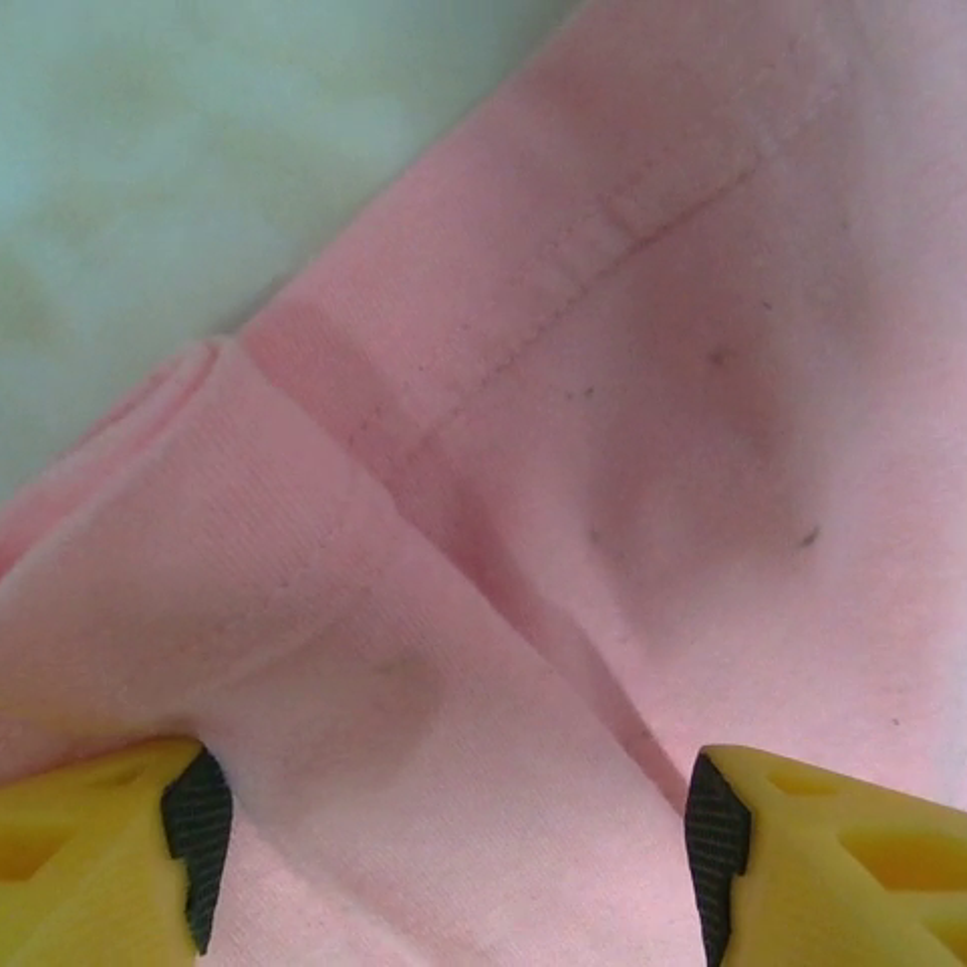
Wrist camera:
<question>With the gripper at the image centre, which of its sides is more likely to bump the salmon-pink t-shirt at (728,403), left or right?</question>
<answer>right</answer>
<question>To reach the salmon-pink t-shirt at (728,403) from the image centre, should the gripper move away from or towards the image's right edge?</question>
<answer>towards</answer>
